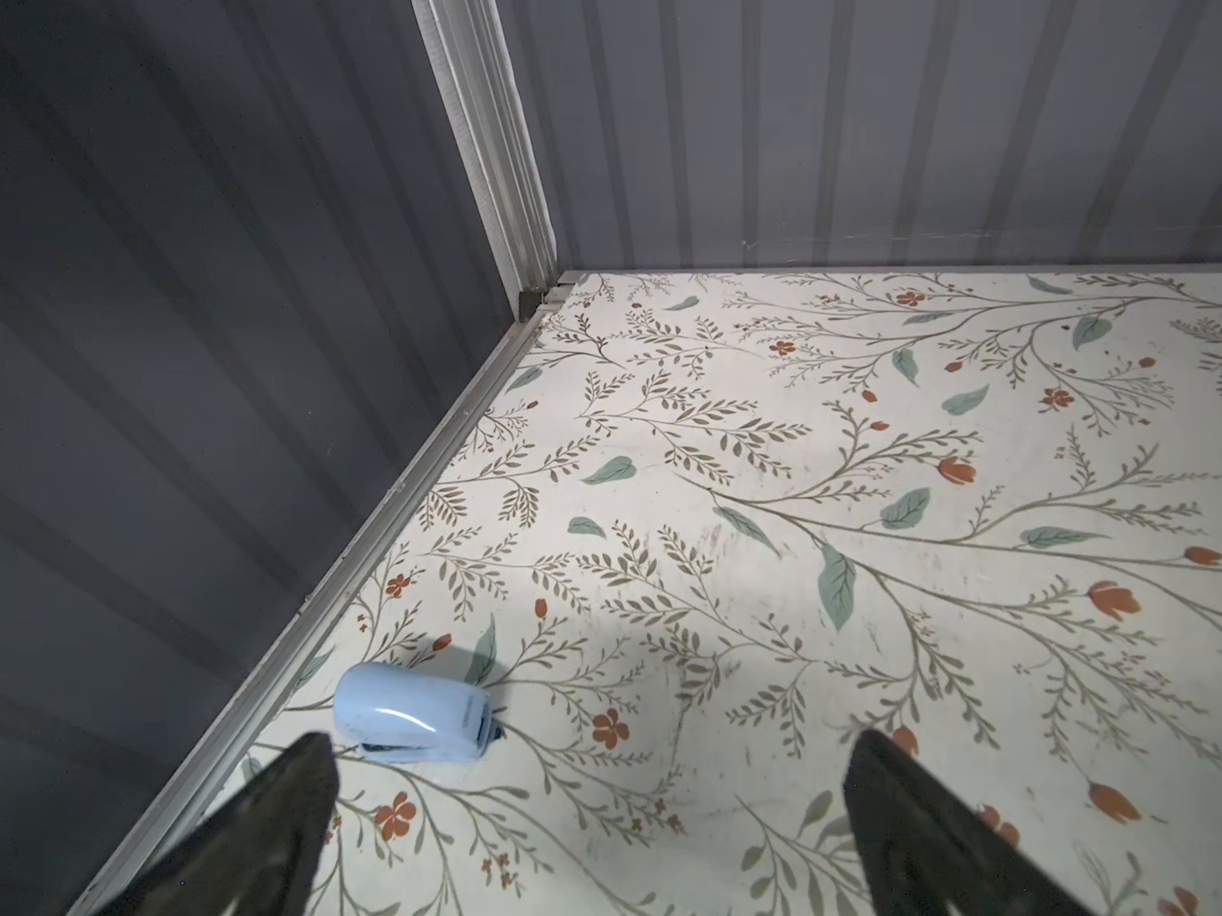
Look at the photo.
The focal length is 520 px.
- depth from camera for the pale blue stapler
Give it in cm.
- 19.9cm
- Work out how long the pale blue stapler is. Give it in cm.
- 6.8cm
